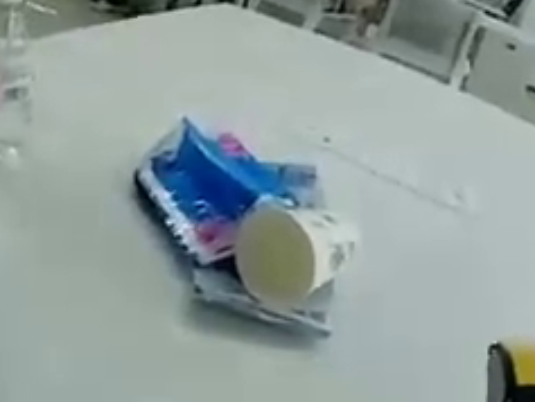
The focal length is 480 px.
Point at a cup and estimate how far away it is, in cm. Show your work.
Position in the image: (292, 249)
Opposite edges: (253, 211), (325, 283)
Span in the image = sqrt((325 - 253)**2 + (283 - 211)**2) = 102 px
Real span ~ 7.2 cm
Depth = focal length * real span / span in the image = 480 * 7.2 / 102 = 33.9 cm
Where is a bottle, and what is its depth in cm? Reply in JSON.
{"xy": [1, 59], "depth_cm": 39.6}
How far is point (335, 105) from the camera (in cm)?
76.0
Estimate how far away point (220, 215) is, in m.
0.386
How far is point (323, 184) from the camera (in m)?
0.539
